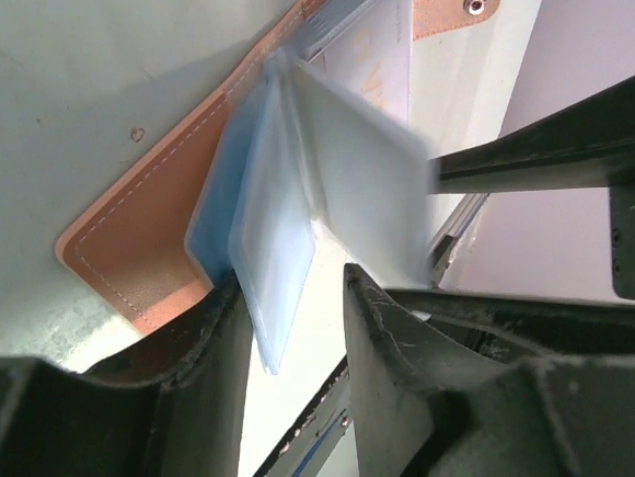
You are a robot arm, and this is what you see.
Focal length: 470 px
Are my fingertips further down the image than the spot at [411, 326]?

no

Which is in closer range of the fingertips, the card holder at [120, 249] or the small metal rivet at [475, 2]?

the card holder

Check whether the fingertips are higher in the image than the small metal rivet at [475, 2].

no

